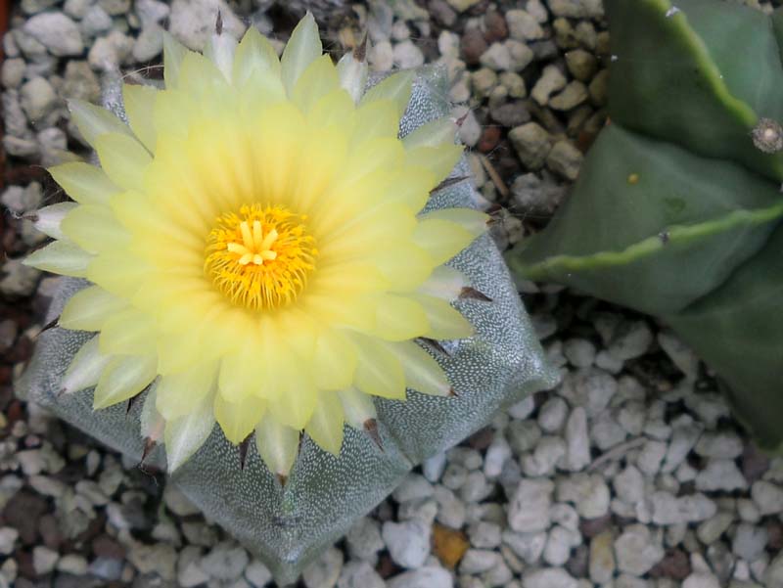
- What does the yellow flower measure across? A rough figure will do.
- 7 centimeters
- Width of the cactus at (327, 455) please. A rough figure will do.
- 9 centimeters
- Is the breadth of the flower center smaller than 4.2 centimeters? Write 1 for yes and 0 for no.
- 1
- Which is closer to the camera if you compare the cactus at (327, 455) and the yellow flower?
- the yellow flower
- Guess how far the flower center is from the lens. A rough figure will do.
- 21 centimeters
